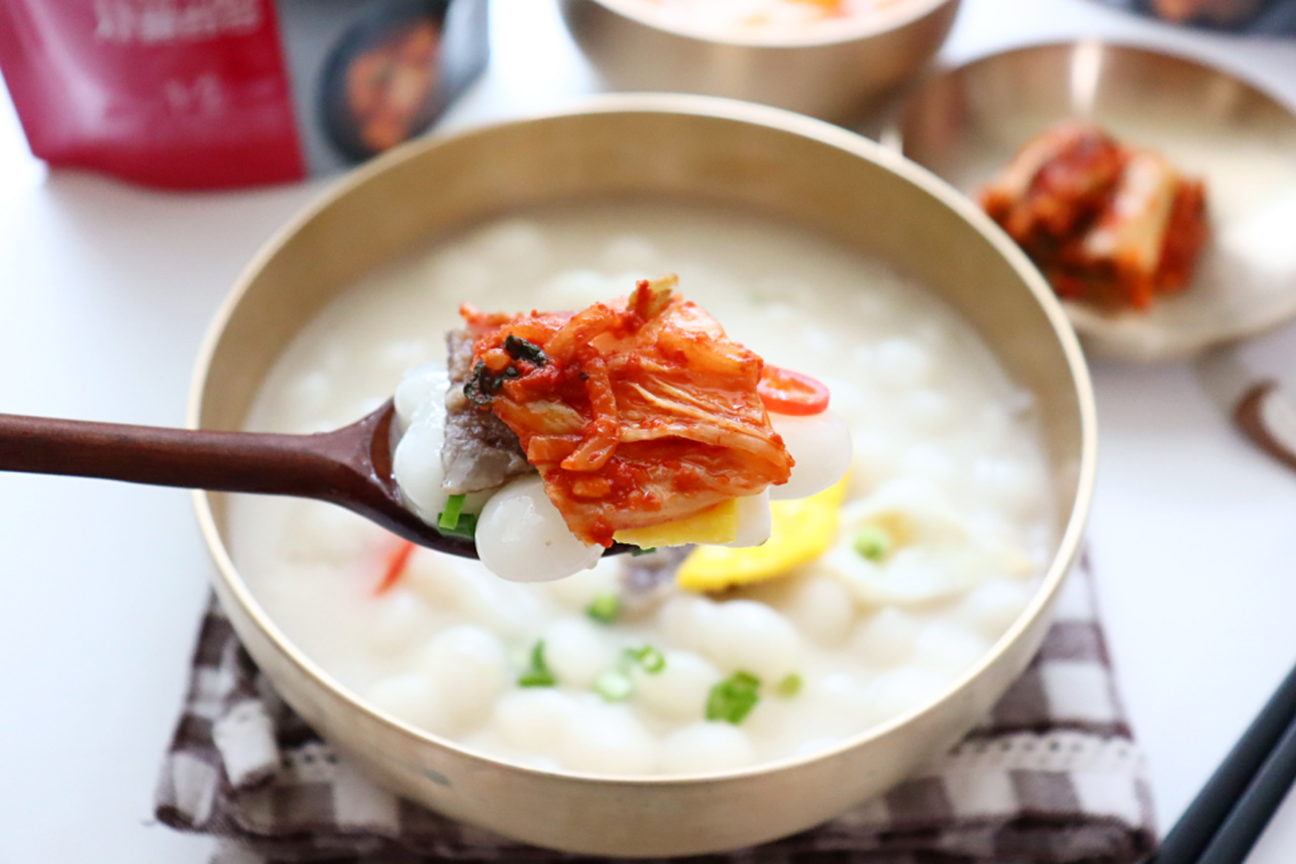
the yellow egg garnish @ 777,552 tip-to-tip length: 3.6 cm
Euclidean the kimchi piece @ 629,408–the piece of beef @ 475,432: 2.6 cm
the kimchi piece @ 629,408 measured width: 4.0 cm
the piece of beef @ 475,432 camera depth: 27.2 cm
